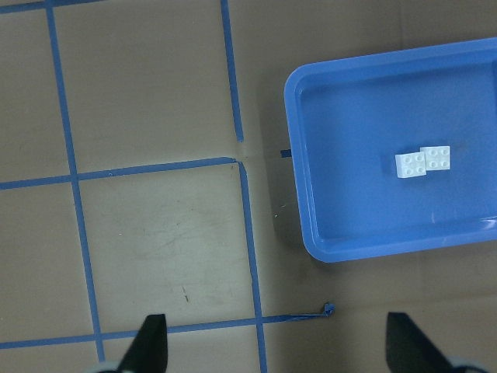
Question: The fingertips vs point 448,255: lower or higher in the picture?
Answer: lower

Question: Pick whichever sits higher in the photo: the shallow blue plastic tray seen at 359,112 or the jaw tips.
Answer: the shallow blue plastic tray seen at 359,112

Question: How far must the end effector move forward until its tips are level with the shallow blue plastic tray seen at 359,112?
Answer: 35.4 cm

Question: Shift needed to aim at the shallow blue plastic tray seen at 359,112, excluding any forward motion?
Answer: right by 14.0 cm / up by 12.6 cm

